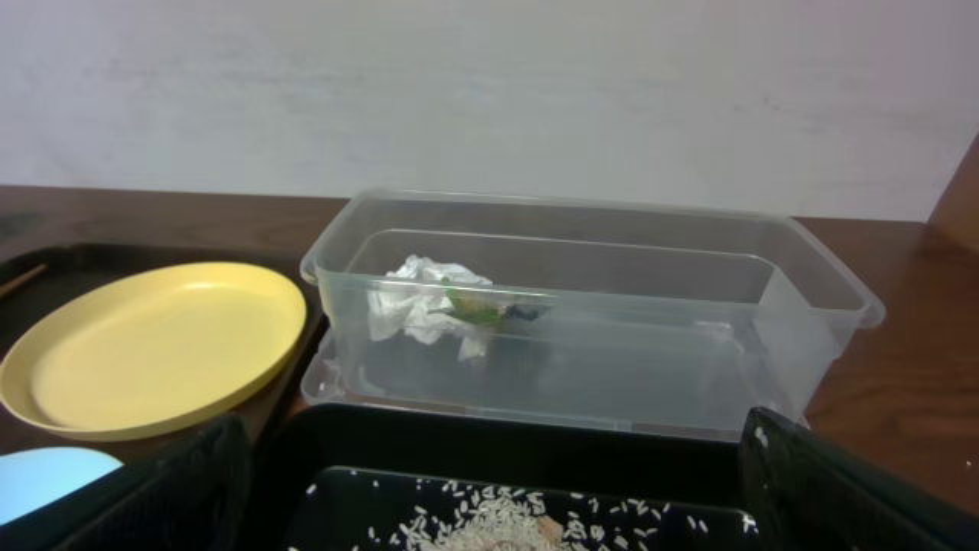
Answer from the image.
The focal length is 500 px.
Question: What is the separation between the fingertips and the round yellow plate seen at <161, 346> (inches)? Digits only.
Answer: 14.0

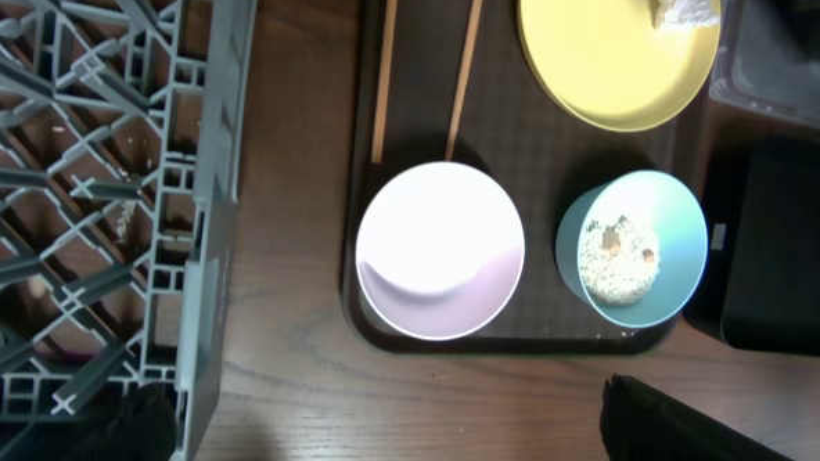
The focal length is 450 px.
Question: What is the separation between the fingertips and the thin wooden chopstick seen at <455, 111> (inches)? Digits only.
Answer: 11.3

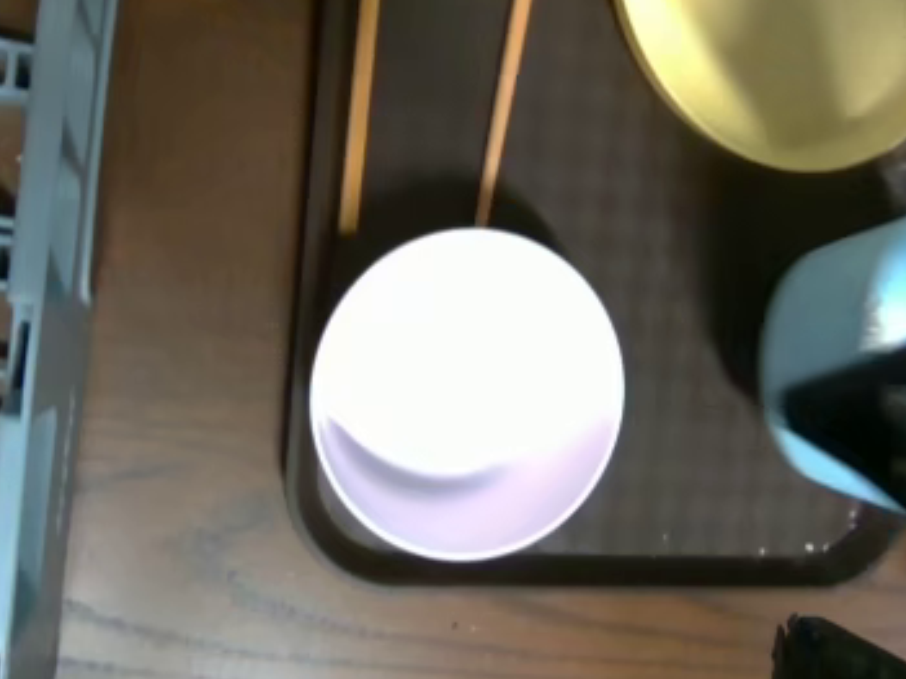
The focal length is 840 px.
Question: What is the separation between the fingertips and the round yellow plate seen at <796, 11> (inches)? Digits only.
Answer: 15.4

